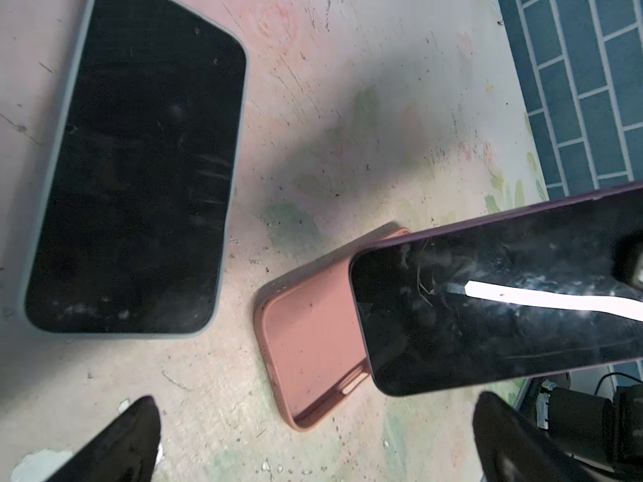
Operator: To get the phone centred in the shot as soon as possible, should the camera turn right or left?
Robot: right
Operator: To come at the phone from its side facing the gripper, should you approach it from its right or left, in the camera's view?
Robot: left
